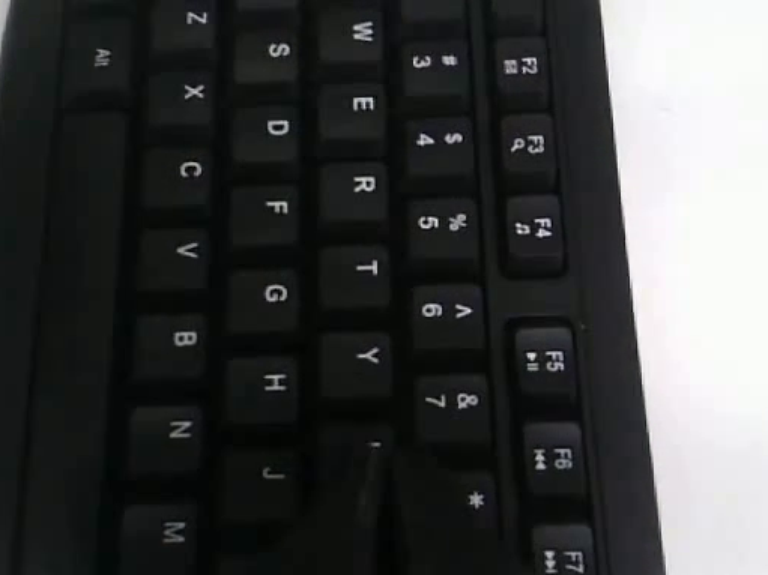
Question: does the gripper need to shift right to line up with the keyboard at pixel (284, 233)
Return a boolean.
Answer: false

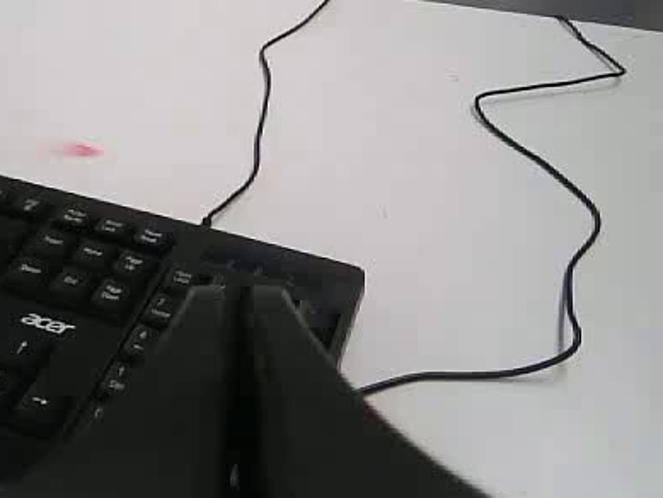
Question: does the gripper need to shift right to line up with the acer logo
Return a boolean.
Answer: false

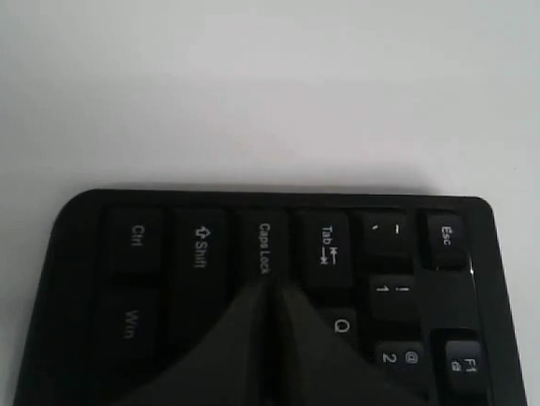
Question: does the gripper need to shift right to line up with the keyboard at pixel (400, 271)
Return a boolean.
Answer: true

